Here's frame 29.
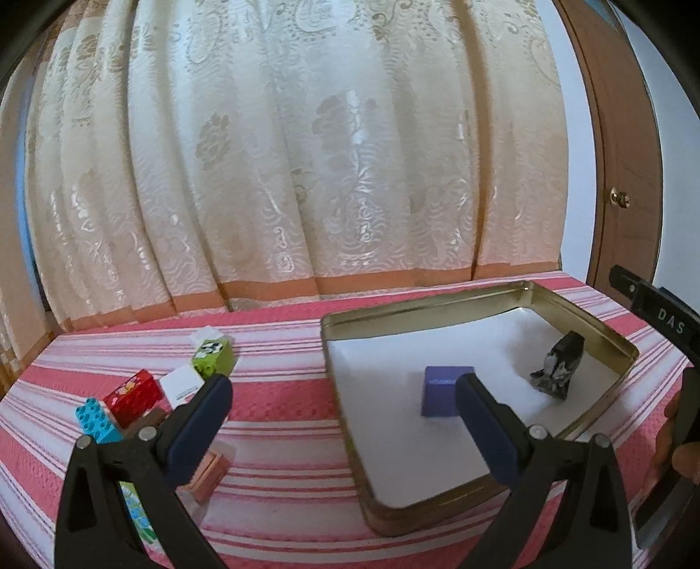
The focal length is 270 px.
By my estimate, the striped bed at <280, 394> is 23.4 cm from the camera.
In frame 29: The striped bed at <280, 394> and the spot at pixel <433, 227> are 32.5 cm apart.
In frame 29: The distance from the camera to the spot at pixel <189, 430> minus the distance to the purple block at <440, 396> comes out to -11.0 cm.
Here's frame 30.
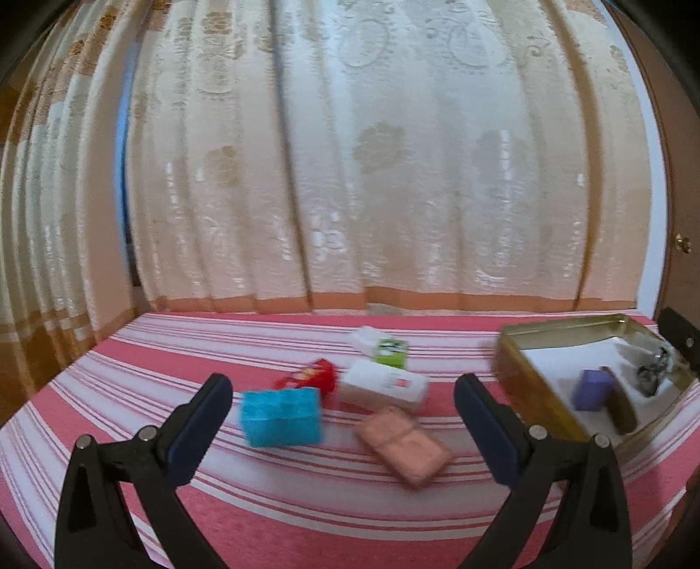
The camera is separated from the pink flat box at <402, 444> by 17.2 cm.
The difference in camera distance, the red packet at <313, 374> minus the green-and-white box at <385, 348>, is -4.1 cm.
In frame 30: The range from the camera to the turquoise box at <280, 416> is 18.0 cm.
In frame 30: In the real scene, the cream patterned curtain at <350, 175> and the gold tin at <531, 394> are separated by 37.9 cm, point to point.
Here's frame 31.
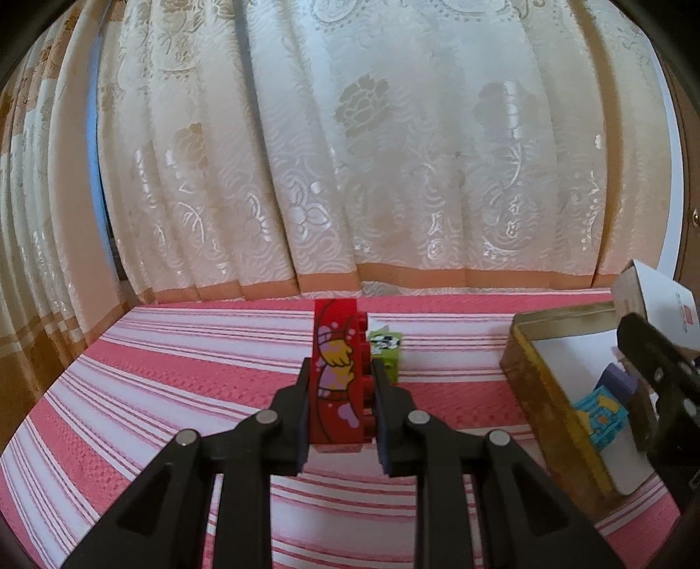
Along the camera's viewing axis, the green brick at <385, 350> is 22.7 cm out.
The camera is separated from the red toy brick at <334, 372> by 9.6 cm.
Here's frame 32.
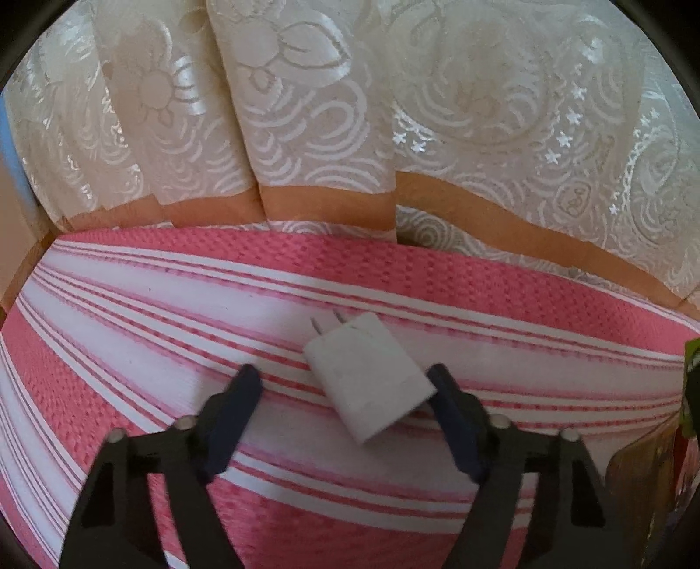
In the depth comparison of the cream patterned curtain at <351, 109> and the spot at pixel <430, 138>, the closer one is the cream patterned curtain at <351, 109>.
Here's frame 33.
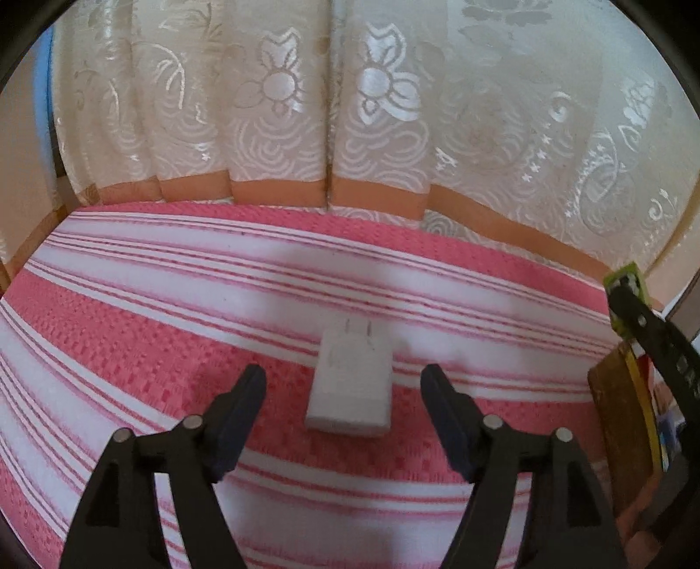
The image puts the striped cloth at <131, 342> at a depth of 13.1 cm.
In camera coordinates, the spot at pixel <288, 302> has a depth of 17.0 cm.
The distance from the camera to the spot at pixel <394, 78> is 13.6 cm.
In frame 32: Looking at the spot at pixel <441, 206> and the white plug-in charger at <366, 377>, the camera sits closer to the white plug-in charger at <366, 377>.
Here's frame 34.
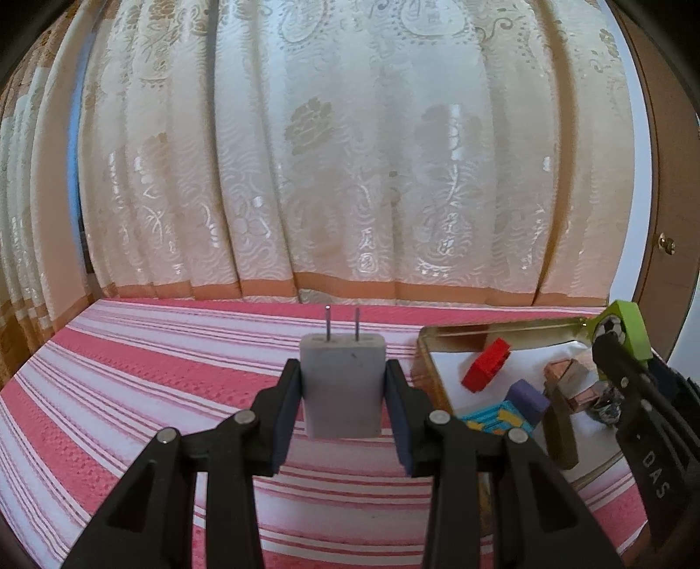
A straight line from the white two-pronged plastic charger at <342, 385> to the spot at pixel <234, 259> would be 34.3 cm long.
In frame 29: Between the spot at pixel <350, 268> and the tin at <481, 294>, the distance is 19.5 cm.
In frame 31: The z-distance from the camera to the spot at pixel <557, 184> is 25.4 cm.
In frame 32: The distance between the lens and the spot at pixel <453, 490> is 8.8 cm.
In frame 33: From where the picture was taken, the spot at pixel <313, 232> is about 22.4 cm away.
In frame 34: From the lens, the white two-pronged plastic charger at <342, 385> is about 11.2 cm away.
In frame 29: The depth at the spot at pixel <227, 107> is 26.5 cm.
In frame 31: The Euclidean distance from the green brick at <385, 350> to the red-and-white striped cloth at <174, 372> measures 24.4 cm.
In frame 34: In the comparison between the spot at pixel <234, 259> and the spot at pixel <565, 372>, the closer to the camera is the spot at pixel <565, 372>.
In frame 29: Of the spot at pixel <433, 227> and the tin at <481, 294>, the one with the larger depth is the spot at pixel <433, 227>.
